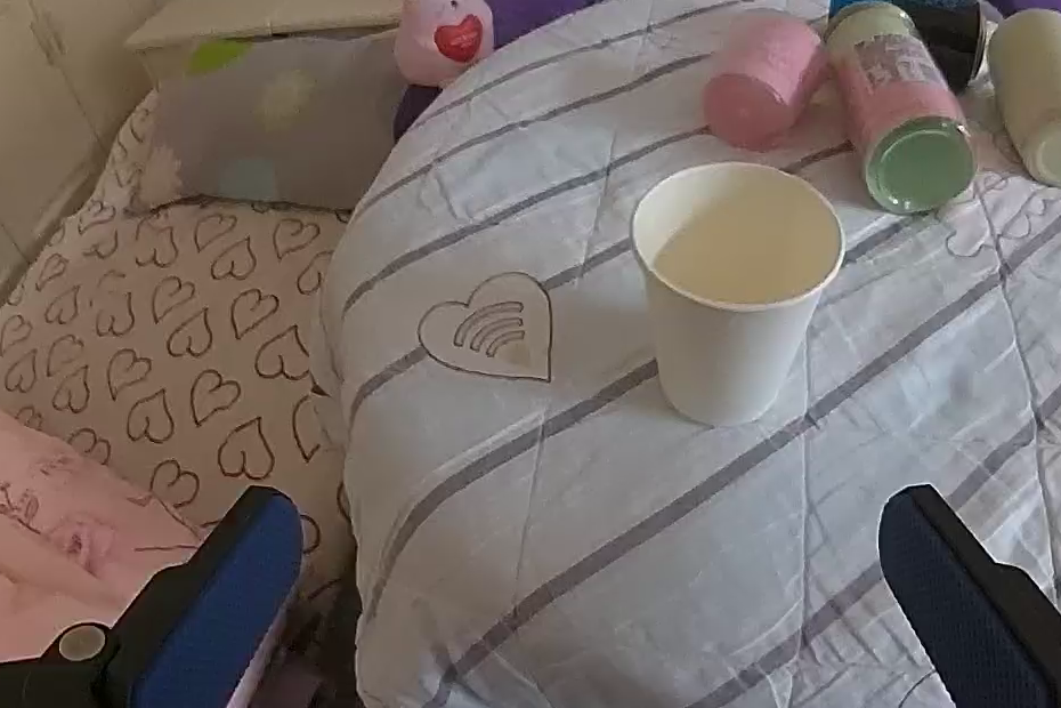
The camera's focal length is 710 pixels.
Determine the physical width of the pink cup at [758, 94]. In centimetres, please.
Somewhere near 5.7cm.

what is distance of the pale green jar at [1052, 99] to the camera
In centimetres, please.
33.5cm, roughly.

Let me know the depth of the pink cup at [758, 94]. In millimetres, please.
Estimated at 373mm.

